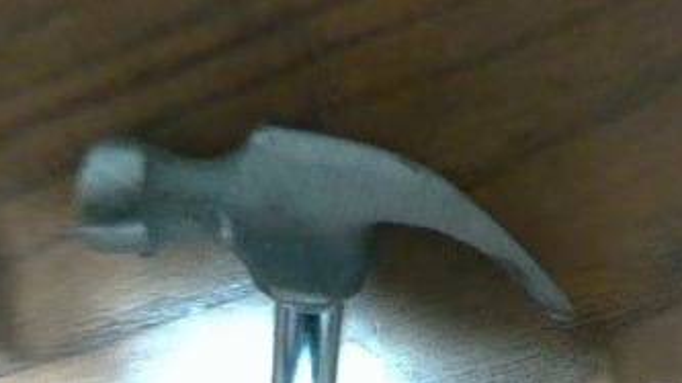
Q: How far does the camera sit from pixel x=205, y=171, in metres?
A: From the lens, pixel x=205, y=171 is about 0.095 m away.
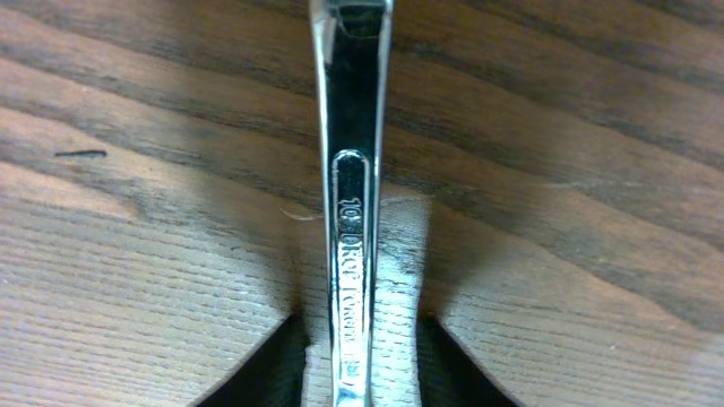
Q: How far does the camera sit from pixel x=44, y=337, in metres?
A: From the lens, pixel x=44, y=337 is about 0.100 m away.
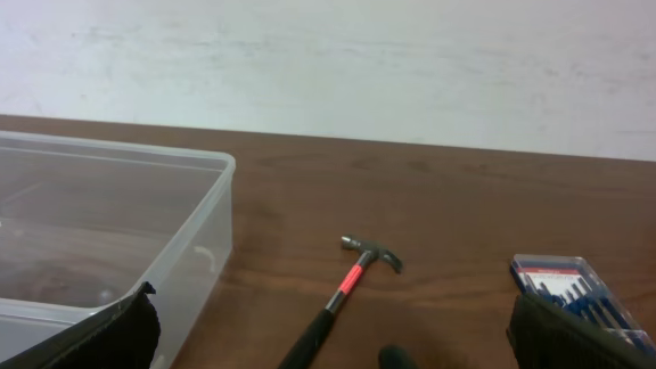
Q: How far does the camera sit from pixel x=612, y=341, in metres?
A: From the lens, pixel x=612, y=341 is about 0.069 m away.
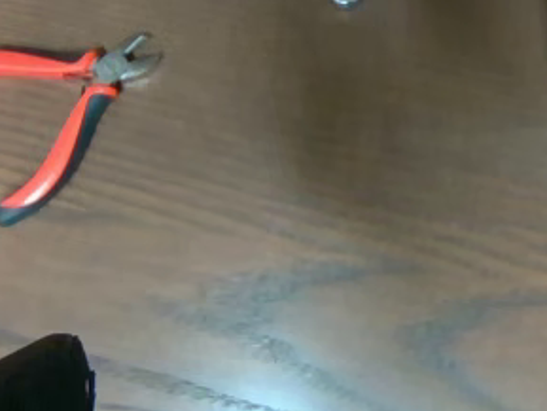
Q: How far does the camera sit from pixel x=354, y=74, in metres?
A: From the lens, pixel x=354, y=74 is about 0.308 m away.
